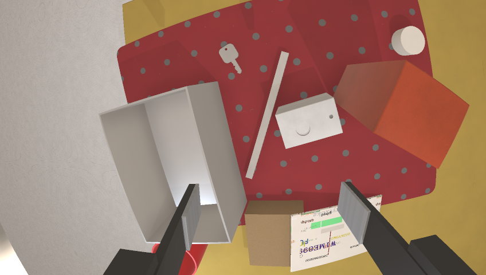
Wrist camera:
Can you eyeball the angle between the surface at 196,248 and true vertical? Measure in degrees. approximately 2 deg
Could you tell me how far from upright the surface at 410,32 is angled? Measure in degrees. approximately 90 deg
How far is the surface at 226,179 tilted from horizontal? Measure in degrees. approximately 90 deg
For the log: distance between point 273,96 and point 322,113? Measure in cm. approximately 9 cm
